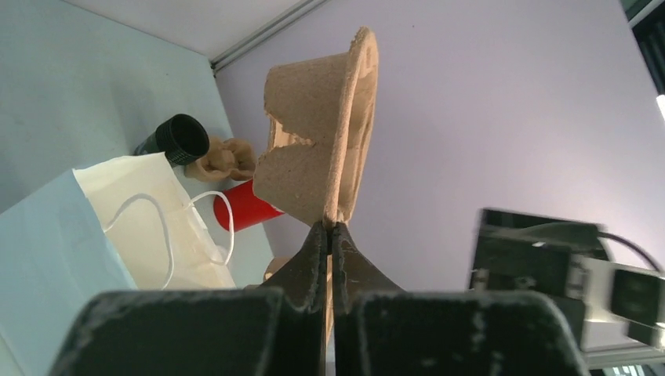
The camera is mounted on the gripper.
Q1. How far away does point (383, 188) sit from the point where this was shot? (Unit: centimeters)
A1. 88.3 cm

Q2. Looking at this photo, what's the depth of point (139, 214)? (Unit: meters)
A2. 0.405 m

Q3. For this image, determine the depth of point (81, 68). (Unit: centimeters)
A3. 63.3 cm

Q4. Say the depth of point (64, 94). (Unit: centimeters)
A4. 59.0 cm

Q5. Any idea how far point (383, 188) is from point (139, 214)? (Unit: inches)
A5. 23.7 in

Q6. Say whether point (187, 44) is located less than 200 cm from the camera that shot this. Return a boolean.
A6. true

